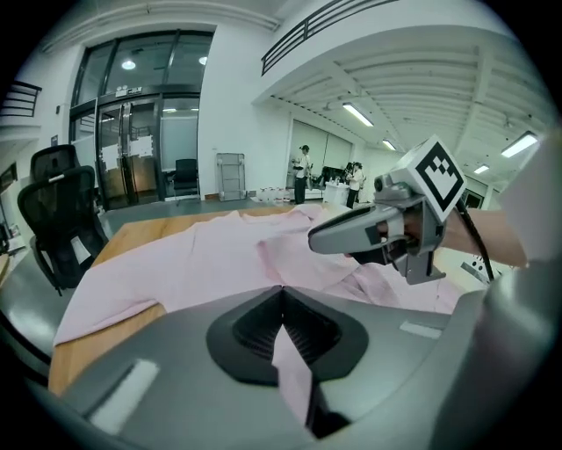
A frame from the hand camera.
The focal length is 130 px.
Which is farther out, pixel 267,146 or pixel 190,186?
pixel 267,146
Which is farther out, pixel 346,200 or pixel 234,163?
pixel 346,200
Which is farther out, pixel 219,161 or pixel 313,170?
pixel 313,170
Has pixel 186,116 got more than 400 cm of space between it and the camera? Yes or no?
no
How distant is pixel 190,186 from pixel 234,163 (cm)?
115 cm
